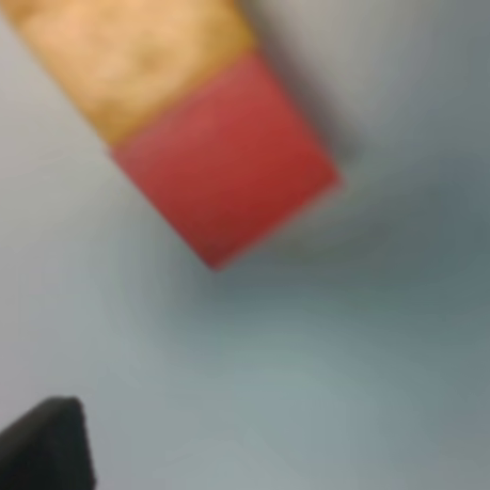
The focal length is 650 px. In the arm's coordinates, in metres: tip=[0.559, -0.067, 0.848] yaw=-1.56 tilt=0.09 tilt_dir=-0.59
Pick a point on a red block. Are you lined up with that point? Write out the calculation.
Red block: pixel (232, 160)
Spot straight below the gripper: (288, 258)
Offset right in the image ≈ -0.016 m
Offset up in the image ≈ 0.038 m
Image right, in the arm's axes = (cos(yaw), sin(yaw)) = (cos(-1.56), sin(-1.56)) = (0.011, -1.000)
Image up, in the arm's axes = (-sin(yaw), cos(yaw)) = (1.000, 0.011)
Move = offset right × image right + offset up × image up = -0.016 × (0.011, -1.000) + 0.038 × (1.000, 0.011) = (0.038, 0.016) m
New position = tip + move = (0.559, -0.067) + (0.038, 0.016) = (0.597, -0.051) m
Distance to move = √(0.038² + 0.016²) = 0.041 m
Lined up (within 0.02 m)? 0.041 ≥ 0.02, so no
